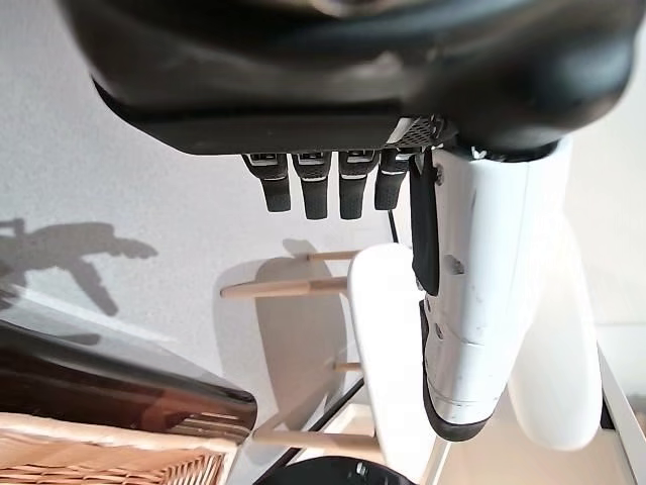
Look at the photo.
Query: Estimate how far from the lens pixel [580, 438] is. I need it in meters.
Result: 0.575 m
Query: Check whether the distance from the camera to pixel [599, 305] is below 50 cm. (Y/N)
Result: N
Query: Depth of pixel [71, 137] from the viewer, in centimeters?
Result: 56.7 cm
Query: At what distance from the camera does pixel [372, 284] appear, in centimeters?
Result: 53.3 cm
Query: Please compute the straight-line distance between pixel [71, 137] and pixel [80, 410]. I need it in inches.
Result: 20.4 in
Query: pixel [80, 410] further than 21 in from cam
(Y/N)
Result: N
